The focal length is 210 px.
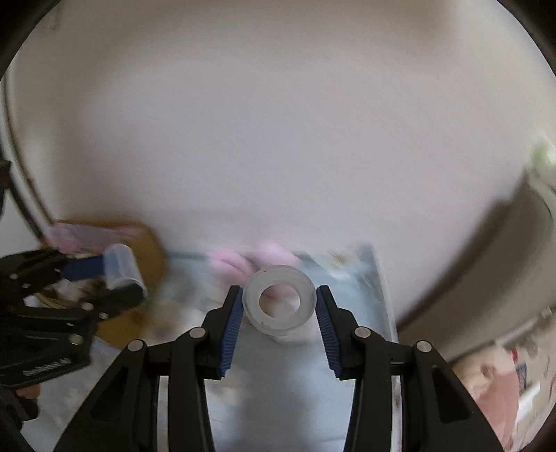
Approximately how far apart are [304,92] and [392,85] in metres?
0.087

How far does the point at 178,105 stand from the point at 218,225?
0.162 m

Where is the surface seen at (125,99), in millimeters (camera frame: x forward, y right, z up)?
(163, -171, 153)

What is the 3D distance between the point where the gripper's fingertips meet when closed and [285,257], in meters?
0.134

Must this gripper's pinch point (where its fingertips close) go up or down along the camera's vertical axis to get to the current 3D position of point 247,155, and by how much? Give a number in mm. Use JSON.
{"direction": "up", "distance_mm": 118}

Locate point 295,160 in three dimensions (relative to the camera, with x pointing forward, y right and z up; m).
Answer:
(0.211, 0.020, 0.076)

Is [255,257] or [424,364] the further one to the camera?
[255,257]

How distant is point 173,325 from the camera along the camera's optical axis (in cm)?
25.3

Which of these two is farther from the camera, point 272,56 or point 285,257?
point 285,257

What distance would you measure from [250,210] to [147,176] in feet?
0.471

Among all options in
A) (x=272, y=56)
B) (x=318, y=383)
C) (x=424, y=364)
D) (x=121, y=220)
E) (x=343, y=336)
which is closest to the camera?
(x=424, y=364)

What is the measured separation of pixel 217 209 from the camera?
262 mm

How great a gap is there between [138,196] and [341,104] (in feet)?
0.908

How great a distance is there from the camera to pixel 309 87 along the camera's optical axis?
16.0 cm

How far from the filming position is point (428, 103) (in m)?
0.145

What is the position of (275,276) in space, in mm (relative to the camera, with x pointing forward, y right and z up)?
(130, 0, -26)

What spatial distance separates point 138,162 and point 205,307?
213 mm

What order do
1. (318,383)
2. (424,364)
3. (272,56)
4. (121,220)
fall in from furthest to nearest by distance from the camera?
(121,220), (318,383), (272,56), (424,364)

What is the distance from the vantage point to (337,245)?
11.35 inches

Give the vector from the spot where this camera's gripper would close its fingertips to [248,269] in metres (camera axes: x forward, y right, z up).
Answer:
(0.142, -0.035, -0.009)

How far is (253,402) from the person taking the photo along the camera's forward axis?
183 mm

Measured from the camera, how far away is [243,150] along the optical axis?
208 millimetres

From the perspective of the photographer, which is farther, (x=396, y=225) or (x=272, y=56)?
(x=396, y=225)

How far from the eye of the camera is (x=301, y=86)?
0.160 meters

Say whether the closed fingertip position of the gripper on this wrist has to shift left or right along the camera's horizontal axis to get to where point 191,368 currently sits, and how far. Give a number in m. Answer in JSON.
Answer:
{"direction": "left", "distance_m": 0.029}

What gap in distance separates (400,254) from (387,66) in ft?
0.863

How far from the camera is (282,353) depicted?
0.740 feet
